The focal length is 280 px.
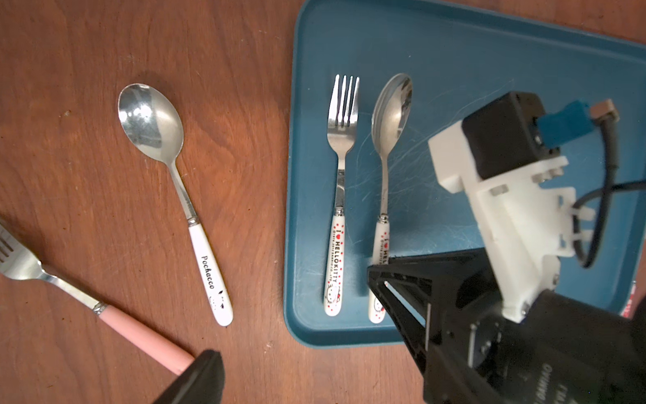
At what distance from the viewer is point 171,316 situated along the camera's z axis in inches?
8.83

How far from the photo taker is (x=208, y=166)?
0.208 metres

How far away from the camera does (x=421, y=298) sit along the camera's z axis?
6.92 inches

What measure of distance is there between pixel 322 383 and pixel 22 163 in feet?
0.915

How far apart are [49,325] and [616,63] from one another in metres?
0.531

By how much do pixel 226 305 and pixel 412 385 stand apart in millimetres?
204

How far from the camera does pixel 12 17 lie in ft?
0.566

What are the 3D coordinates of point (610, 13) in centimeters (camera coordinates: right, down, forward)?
(27.0, -16.6, 24.6)

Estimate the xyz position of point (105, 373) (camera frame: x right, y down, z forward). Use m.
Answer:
(-0.169, 0.125, 0.223)

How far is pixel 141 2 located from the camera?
0.182 meters

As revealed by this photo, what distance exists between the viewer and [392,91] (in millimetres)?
203

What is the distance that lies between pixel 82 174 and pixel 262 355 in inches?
7.42

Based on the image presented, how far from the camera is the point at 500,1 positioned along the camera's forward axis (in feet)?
0.737

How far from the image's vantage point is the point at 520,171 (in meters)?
0.128

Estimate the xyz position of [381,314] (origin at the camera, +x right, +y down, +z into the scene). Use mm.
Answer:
(52, 93, 245)

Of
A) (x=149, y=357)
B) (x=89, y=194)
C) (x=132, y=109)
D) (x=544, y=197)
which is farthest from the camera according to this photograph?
(x=149, y=357)

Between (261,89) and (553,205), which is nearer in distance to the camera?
(553,205)

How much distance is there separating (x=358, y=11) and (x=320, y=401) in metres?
0.317

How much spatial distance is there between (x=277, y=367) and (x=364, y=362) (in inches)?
3.21

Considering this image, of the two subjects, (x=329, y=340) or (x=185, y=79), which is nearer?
(x=185, y=79)

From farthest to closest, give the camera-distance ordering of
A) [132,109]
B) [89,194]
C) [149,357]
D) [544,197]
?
[149,357] → [89,194] → [132,109] → [544,197]

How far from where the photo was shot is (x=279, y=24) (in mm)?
198

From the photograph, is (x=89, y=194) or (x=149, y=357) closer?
(x=89, y=194)
